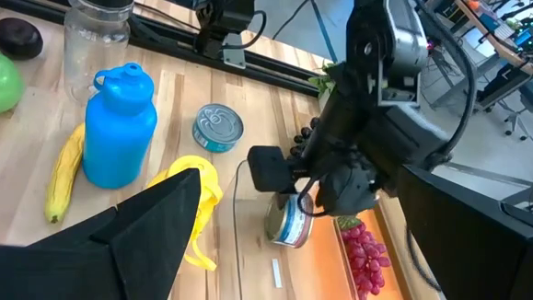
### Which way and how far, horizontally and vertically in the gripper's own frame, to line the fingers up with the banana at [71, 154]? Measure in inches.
left by 10.6; down by 4.0

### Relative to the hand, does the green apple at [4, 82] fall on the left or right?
left

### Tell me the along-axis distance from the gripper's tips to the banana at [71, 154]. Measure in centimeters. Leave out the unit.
24.1

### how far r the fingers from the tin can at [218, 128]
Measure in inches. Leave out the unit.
16.6

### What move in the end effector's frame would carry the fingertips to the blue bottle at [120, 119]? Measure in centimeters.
left by 17.6; down by 4.2; forward by 20.1

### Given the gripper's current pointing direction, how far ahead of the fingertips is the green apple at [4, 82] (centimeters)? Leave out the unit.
25.9

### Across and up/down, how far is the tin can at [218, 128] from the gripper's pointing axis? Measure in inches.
left by 4.4; down by 4.7

